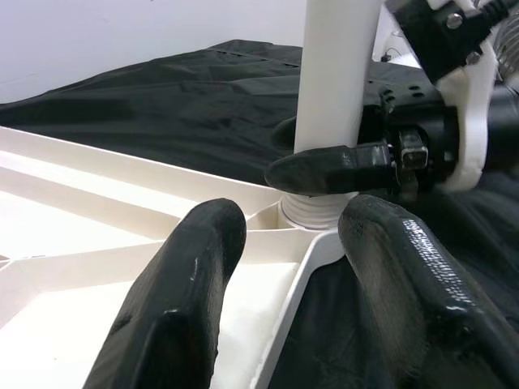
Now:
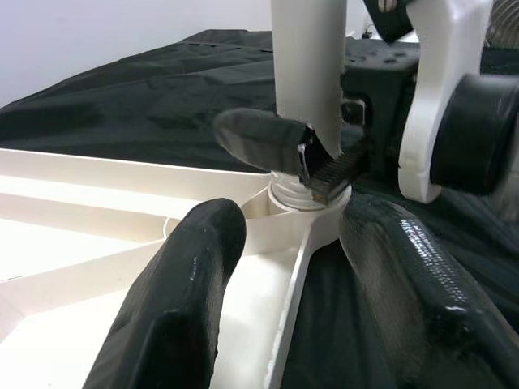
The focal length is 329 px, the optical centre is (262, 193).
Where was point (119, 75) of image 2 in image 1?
[151, 76]
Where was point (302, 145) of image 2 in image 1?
moved
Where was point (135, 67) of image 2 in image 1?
[166, 69]
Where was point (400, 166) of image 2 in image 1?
moved
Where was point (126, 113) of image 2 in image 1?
[156, 112]
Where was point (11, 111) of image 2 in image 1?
[51, 99]
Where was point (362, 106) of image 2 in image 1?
moved
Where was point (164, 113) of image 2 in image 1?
[192, 116]
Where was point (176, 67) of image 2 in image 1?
[205, 73]
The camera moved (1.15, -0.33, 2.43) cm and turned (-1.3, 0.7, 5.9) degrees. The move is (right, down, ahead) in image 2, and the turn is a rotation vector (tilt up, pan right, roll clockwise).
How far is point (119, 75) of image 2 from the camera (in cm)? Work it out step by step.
In image 1: (151, 76)
Lens distortion: small
With the camera's turn undone = (151, 76) rotated by (1.3, -0.7, -5.9) degrees = (134, 79)
Shift in x = 134 - 119 = 15 px
Pixels from centre = 134 - 262 = -128 px
Depth = (focal length × move right - pixels from centre × move ahead) / shift = (329 × 1.15 - (-128) × 2.43) / 15 = (378.35 - (-311.04)) / 15 = 689.39 / 15 = 46.0 cm
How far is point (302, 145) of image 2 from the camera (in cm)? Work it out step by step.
In image 1: it moved, so can't triangulate
Estimated depth ≈ 12.7 cm
